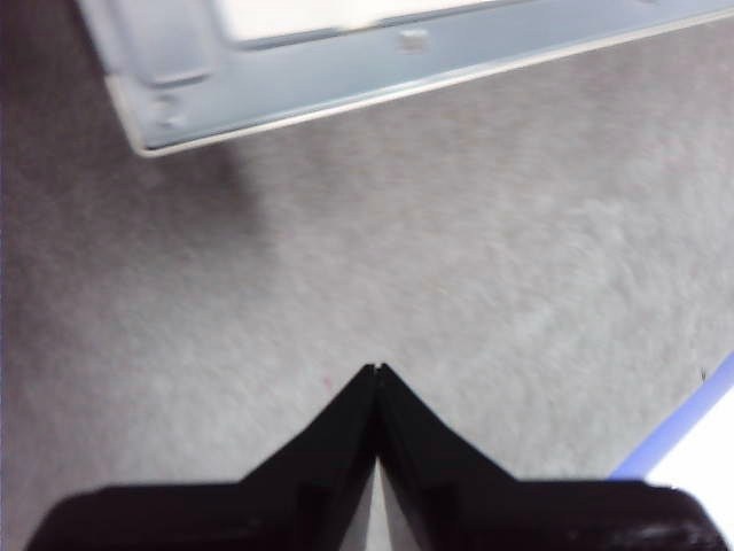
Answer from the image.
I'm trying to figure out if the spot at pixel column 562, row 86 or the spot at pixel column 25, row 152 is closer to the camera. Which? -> spot at pixel column 25, row 152
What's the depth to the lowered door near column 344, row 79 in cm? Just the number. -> 15.0
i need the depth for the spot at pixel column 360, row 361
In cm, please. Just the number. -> 21.3
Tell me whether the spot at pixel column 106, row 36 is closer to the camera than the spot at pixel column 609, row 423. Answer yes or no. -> yes
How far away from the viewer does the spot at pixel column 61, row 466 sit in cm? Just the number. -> 16.1
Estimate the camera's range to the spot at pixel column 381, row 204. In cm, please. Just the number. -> 21.2
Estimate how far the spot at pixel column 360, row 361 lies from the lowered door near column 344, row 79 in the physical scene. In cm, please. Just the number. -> 11.1
